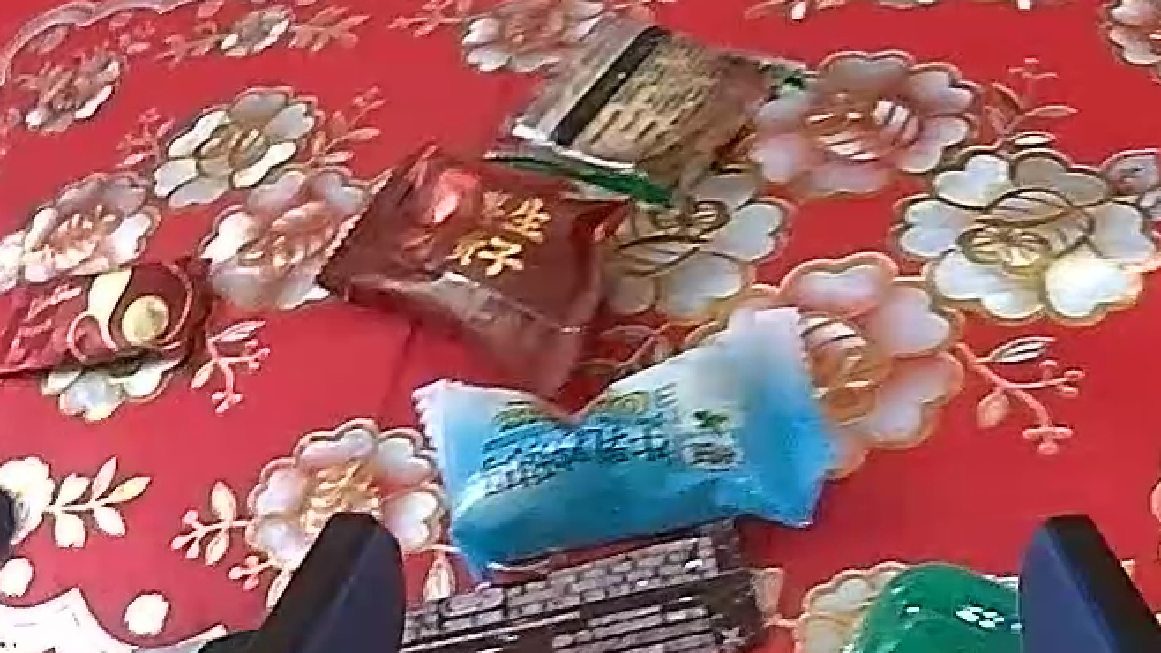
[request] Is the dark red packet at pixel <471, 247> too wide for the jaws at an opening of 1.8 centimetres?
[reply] yes
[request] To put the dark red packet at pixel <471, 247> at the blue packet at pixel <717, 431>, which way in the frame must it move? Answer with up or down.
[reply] down
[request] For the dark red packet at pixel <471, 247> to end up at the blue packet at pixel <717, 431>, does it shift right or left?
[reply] right
